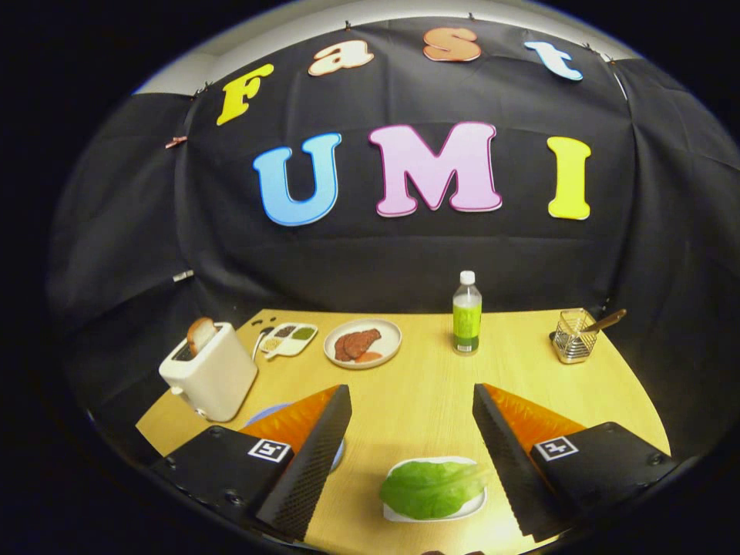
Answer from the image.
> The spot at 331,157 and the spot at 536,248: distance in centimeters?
68.2 cm
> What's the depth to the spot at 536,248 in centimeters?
61.8 cm
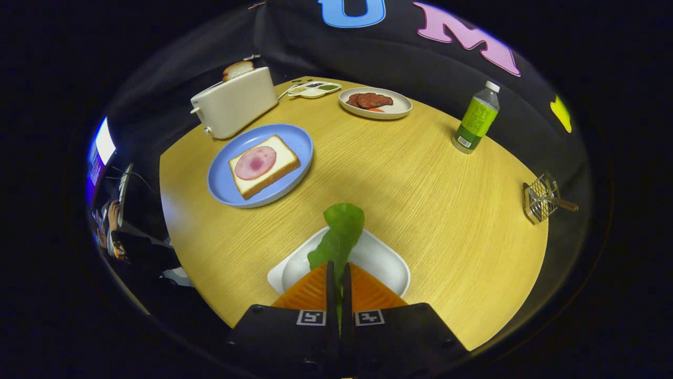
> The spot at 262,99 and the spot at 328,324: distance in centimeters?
51.1 cm
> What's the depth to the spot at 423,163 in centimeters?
28.5 cm
